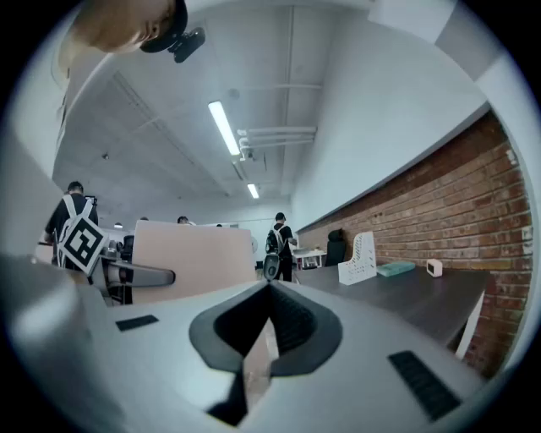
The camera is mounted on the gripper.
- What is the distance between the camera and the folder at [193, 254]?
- roughly 0.20m
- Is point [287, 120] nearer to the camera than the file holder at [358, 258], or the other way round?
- the file holder at [358, 258]
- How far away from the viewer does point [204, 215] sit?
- roughly 5.47m
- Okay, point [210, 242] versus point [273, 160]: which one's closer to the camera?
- point [210, 242]
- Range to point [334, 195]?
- roughly 1.61m
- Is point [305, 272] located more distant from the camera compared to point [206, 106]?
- no
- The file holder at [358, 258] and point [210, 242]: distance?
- roughly 0.83m
